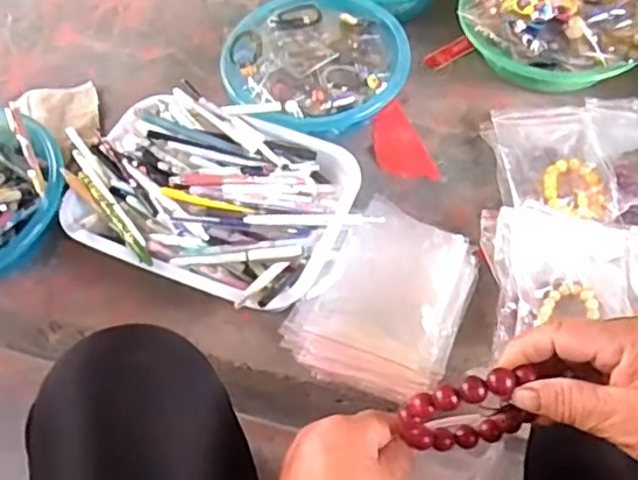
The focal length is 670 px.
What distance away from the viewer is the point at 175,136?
26.88 inches

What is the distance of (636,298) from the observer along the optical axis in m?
0.67

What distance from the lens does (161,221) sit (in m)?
0.68

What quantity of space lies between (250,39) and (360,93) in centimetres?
15.4

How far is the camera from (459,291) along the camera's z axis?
699 mm

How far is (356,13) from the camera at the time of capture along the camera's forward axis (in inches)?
33.67

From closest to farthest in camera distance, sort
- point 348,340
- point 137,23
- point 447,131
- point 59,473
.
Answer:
point 59,473 → point 348,340 → point 447,131 → point 137,23

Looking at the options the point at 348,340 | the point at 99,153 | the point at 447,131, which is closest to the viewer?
the point at 348,340

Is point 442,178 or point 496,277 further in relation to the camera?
point 442,178

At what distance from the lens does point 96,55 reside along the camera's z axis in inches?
36.85

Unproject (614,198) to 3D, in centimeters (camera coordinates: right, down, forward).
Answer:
(32.4, -4.5, 73.6)

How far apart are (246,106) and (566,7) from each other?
15.57 inches

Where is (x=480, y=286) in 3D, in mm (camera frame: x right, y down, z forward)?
(172, 49, 714)

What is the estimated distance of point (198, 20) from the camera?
0.98m

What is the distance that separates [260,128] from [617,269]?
40.8 cm

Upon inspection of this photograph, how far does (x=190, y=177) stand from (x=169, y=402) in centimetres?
31.0

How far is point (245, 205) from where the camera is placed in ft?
2.20

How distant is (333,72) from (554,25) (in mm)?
266

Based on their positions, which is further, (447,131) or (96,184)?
(447,131)

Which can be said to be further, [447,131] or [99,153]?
[447,131]

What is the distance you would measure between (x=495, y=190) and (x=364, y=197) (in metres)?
0.15

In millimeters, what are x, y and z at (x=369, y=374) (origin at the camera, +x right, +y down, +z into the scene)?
(49, 129, 644)

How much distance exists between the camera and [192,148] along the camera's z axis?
0.69 m
